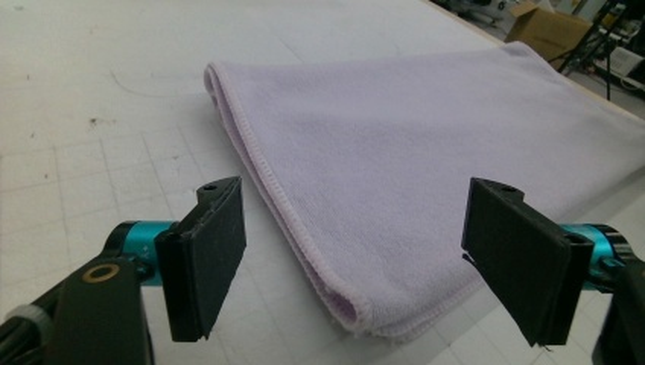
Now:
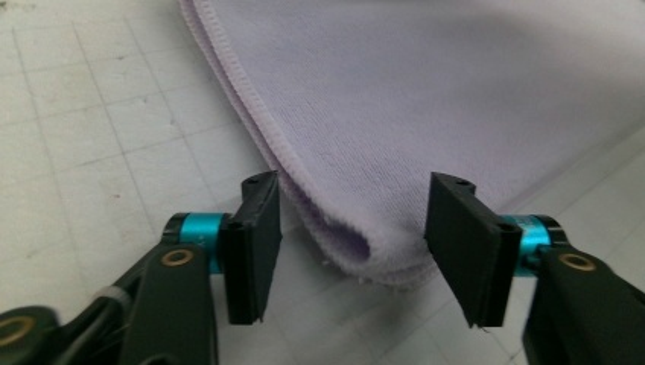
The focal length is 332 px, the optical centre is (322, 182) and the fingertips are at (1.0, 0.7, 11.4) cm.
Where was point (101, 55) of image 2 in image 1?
[161, 156]
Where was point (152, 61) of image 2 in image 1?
[199, 159]
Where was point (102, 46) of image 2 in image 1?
[162, 149]
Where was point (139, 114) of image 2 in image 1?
[189, 201]
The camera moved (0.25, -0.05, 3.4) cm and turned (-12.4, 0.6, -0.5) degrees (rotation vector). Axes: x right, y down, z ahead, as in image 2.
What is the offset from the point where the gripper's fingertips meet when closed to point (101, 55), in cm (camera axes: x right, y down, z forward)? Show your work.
Same point in image 1: (161, 156)
Lens distortion: small
Without the rotation = (161, 156) rotated by (12.4, -0.6, 0.5) degrees = (150, 79)
Shift in x = 150 - 101 = 49 px
Pixels from centre = 150 - 322 = -172 px
Depth = (focal length × move right - pixels from centre × move ahead) / shift = (332 × 0.25 - (-172) × 3.4) / 49 = (83 - (-584.8)) / 49 = 667.8 / 49 = 13.6 cm
Right of the camera ≈ -9.2 cm
Down from the camera ≈ -5.3 cm
Offset = (right, down, depth) - fingertips = (-9.2, -5.3, 13.6) - (1.0, 0.7, 11.4) = (-10.2, -6.0, 2.2) cm
Is that point where the fingertips would close? no
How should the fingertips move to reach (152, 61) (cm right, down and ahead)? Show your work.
Same point in image 1: (199, 159)
Lens distortion: small
Without the rotation = (199, 159) rotated by (12.4, -0.6, 0.5) degrees = (191, 83)
Shift in x = 191 - 152 = 39 px
Pixels from centre = 191 - 322 = -131 px
Depth = (focal length × move right - pixels from centre × move ahead) / shift = (332 × 0.25 - (-131) × 3.4) / 39 = (83 - (-445.4)) / 39 = 528.4 / 39 = 13.5 cm
Right of the camera = (x - centre x) × depth / focal length = (152 - 322) × 13.5 / 332 = -6.9 cm
Down from the camera = (y - centre y) × depth / focal length = (61 - 182) × 13.5 / 332 = -4.9 cm
Offset = (right, down, depth) - fingertips = (-6.9, -4.9, 13.5) - (1.0, 0.7, 11.4) = (-7.9, -5.6, 2.1) cm
Is that point where the fingertips would close? no
